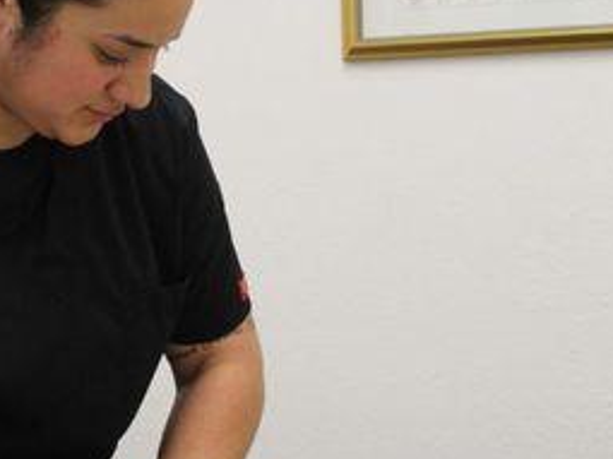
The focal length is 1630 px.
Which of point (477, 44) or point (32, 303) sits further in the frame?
point (477, 44)

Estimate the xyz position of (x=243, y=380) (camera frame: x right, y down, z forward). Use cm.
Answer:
(-7, 16, 177)

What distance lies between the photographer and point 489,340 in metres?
2.54

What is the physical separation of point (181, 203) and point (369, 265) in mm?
950

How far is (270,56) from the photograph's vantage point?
2673mm

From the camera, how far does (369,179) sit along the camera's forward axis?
261 centimetres

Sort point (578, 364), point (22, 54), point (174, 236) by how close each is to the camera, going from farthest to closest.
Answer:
point (578, 364) → point (174, 236) → point (22, 54)

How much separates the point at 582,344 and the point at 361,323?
36cm

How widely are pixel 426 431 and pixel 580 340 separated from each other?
0.29 meters

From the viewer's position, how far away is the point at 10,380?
150cm

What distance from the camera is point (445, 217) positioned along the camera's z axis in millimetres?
2564

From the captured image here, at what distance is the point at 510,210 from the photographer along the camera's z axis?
2.52 metres

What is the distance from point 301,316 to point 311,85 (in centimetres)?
38

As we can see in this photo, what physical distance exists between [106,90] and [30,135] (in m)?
0.15

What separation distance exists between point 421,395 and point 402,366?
0.18 feet

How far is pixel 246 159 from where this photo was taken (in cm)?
270

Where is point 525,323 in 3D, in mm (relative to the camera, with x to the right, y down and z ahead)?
(333, 143, 2520)

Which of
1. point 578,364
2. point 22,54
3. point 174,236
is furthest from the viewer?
point 578,364

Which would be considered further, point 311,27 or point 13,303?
point 311,27

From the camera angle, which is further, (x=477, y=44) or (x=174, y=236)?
(x=477, y=44)

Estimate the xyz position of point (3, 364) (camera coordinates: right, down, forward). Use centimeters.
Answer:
(-28, 12, 150)

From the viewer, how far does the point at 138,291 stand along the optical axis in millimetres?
1626

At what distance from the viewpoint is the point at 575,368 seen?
2.49 metres
